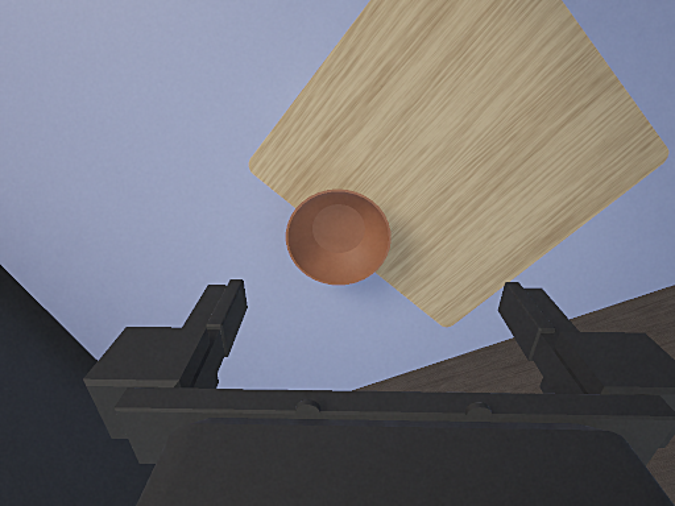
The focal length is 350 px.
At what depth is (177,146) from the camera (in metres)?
0.435

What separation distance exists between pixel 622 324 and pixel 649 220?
109.7 cm

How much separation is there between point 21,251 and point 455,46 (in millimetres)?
629

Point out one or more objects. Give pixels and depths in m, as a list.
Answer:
- bowl [338,237]: 0.481 m

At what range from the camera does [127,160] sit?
443 millimetres

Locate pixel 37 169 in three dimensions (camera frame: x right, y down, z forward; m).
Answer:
(-0.382, -0.107, 0.451)

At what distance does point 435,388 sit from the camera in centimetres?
146.3

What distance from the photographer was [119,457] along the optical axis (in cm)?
60.6

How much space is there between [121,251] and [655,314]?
1665 millimetres

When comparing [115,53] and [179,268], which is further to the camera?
[179,268]

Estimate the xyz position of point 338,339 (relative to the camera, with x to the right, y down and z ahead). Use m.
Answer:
(0.001, 0.138, 0.565)

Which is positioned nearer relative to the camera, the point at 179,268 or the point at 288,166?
the point at 288,166

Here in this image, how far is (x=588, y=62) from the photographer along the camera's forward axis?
0.386 metres

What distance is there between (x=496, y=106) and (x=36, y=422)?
2.475ft

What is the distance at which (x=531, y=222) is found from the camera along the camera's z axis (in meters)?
0.470

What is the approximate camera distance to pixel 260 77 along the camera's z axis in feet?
1.309

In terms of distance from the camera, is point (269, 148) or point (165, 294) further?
point (165, 294)

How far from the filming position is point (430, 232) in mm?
479
